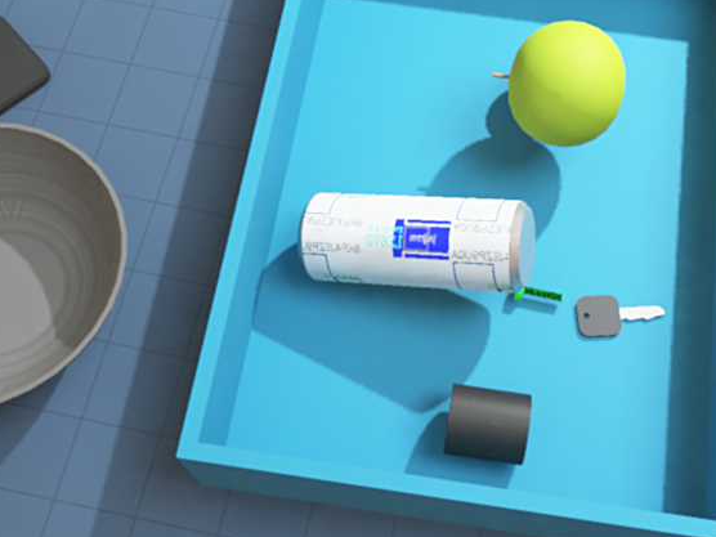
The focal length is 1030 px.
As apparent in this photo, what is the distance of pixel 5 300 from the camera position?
65.3 cm

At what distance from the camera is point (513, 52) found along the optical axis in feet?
2.332

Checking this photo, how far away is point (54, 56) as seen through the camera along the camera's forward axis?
72.6 cm

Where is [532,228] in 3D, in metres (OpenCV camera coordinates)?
(0.102, -0.023, 0.598)

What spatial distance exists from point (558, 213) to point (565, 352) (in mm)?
94

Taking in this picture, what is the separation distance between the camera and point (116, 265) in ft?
2.028

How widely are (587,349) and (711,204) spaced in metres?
0.133

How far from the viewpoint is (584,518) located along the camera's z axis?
0.517m

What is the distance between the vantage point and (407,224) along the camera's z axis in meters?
0.588

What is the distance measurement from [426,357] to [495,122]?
17.2 cm

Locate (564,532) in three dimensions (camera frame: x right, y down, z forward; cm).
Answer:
(11.3, 14.5, 56.1)

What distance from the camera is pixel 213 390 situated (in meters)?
0.559

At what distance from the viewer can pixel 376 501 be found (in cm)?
56.6

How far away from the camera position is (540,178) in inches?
26.47

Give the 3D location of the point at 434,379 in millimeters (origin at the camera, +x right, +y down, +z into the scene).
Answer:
(46, 67, 623)

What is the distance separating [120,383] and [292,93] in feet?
0.691
